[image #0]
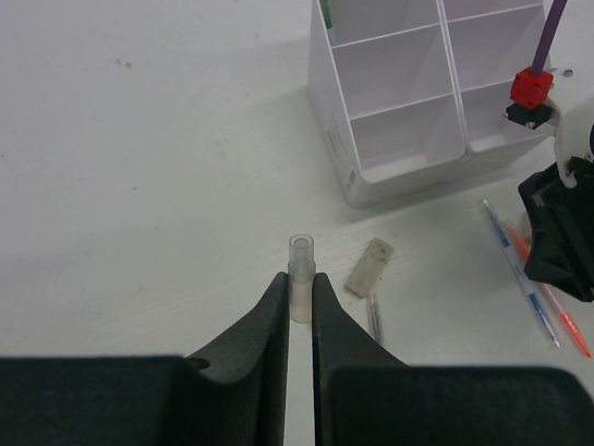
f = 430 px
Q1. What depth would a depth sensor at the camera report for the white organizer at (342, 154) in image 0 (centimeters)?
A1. 36.7

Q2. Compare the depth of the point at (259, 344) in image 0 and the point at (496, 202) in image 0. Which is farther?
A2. point at (496, 202) in image 0

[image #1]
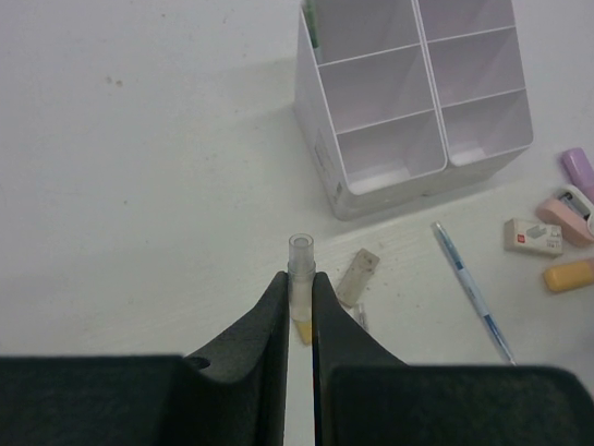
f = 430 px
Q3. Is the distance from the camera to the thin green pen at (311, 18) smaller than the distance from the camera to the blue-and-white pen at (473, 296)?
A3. yes

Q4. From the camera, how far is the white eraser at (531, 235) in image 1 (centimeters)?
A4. 40.6

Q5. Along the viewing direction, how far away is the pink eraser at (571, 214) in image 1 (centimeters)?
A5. 40.7

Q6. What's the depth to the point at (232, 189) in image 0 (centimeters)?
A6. 40.3

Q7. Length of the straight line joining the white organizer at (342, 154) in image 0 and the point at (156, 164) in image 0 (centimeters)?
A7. 17.6

